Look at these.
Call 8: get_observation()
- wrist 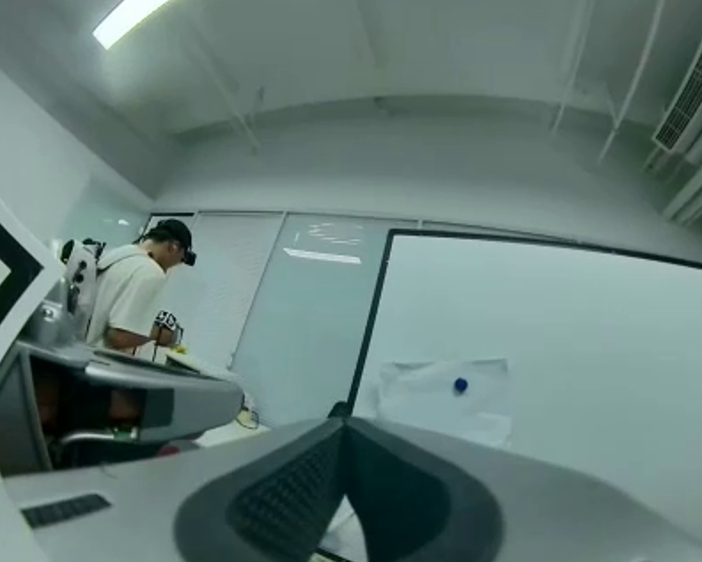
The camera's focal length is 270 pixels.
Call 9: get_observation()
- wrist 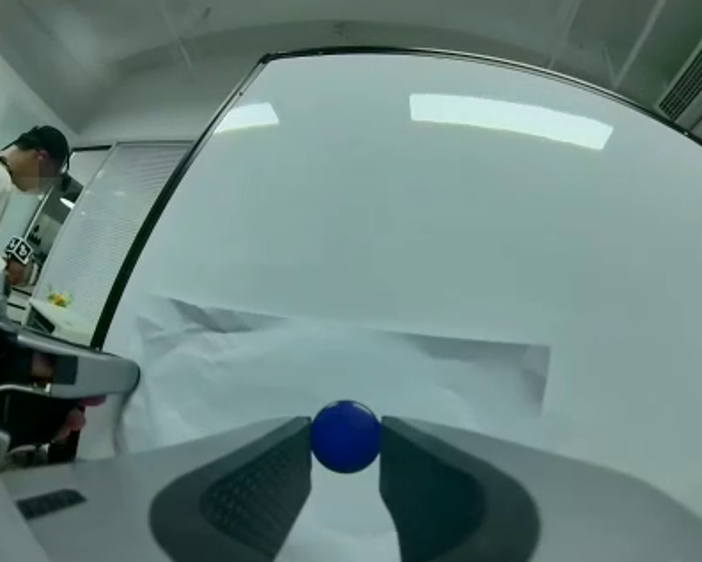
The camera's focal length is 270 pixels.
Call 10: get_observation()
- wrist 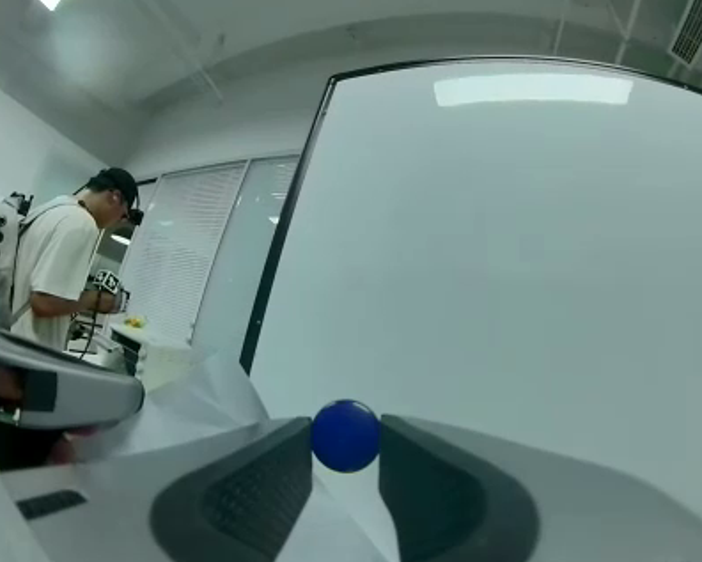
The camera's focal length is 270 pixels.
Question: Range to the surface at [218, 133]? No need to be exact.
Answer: 7ft.

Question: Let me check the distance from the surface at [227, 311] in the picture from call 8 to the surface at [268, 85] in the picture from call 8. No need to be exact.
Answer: 7ft.

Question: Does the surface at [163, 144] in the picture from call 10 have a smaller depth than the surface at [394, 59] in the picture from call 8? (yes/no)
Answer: No.

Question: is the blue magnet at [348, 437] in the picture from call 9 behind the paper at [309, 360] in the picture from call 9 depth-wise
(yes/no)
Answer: No.

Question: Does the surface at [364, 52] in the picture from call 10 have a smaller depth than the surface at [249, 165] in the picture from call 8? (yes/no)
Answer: Yes.

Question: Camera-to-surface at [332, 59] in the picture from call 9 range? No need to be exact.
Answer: 1ft.

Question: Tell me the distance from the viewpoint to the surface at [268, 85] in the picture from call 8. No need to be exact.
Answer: 7ft.

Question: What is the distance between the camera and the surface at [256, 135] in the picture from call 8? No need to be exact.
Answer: 9ft.

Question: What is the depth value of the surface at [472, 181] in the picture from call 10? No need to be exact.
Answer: 1ft.

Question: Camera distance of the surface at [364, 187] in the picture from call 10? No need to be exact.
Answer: 1ft.

